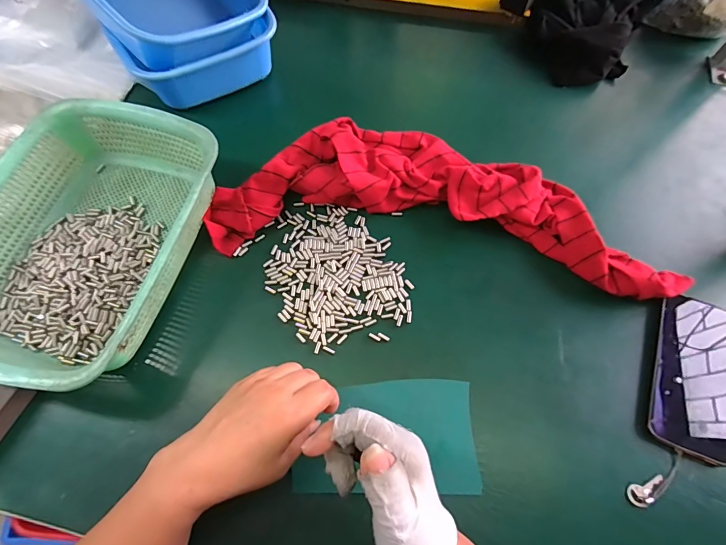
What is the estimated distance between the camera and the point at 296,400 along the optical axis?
312mm

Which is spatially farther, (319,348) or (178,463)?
(319,348)

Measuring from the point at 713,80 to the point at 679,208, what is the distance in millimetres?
239

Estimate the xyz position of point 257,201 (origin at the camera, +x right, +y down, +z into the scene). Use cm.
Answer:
(-12.6, -8.4, 45.1)

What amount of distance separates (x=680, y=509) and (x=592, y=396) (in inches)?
4.32

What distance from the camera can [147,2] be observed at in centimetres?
51.2

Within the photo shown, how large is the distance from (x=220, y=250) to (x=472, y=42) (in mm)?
538

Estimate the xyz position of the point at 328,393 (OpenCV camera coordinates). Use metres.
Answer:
(-0.030, 0.105, 0.332)

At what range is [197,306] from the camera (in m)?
0.45

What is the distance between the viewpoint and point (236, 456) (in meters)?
0.28

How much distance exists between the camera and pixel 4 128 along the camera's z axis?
0.48 m

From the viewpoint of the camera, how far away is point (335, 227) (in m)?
0.46

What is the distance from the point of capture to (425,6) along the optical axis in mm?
636

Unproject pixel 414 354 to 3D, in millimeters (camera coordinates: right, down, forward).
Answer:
(54, 86, 401)

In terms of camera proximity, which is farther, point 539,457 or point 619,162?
point 619,162

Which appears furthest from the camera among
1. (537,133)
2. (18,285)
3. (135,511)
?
(537,133)

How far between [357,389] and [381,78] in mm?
587

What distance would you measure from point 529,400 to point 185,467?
1.027ft

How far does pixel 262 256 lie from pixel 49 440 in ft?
0.89

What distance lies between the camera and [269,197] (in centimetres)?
45.9

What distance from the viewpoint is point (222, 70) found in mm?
517

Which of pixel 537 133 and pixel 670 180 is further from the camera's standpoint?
pixel 537 133

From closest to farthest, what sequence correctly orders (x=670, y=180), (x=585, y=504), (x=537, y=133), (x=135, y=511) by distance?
(x=135, y=511)
(x=585, y=504)
(x=670, y=180)
(x=537, y=133)
